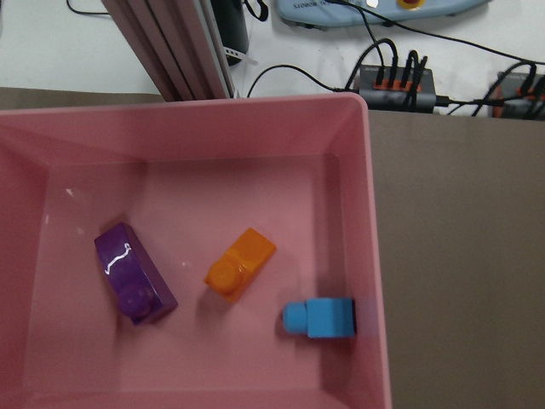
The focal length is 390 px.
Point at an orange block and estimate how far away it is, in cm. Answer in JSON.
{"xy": [233, 272], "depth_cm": 33.3}
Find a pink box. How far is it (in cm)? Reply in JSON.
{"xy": [193, 174], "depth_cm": 39.9}
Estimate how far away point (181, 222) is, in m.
0.387
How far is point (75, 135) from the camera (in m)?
0.354
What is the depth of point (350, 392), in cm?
32.8
